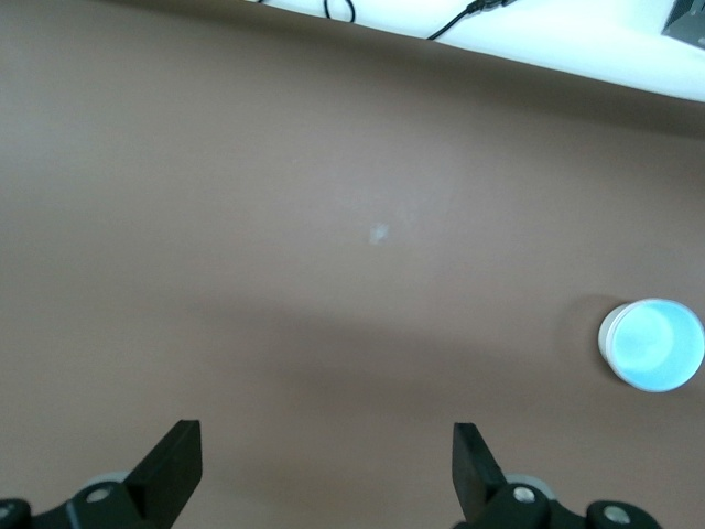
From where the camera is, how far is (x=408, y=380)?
624 mm

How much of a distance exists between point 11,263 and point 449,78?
27.90 inches

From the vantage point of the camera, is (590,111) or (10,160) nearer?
(590,111)

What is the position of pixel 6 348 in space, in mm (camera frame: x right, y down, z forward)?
(-537, 122, 650)

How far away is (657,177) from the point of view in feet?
1.955

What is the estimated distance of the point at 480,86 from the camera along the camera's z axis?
0.602 meters

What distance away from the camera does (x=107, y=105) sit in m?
0.626

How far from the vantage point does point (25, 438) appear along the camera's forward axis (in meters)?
0.655

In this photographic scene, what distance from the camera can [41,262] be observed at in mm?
641

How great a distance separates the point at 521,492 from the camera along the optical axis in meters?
0.103

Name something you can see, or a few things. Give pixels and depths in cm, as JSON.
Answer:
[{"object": "blue bowl", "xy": [655, 347], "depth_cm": 59.5}]

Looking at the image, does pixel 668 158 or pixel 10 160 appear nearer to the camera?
pixel 668 158

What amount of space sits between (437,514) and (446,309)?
30.7cm

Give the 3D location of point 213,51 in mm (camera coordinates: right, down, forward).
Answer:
(-208, -317, 616)

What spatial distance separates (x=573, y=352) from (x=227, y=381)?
0.508 metres

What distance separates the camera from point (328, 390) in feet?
2.065

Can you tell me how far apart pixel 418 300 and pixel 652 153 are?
38.8 cm
